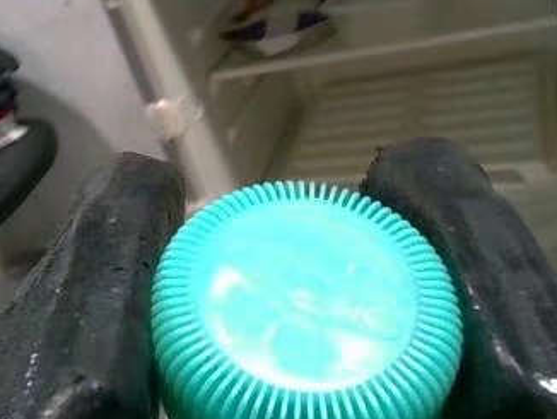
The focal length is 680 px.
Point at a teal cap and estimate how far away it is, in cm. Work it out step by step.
Pixel: (304, 351)
Endpoints: (154, 353), (462, 353)
Span in pixels = 462 - 154 = 308 px
True span ≈ 3.0 cm
Distance from the camera = focal length · true span / span in pixels = 680 · 3.0 / 308 = 6.6 cm
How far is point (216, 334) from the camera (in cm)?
6.5
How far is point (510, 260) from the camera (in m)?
0.068
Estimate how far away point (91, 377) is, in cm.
5.8
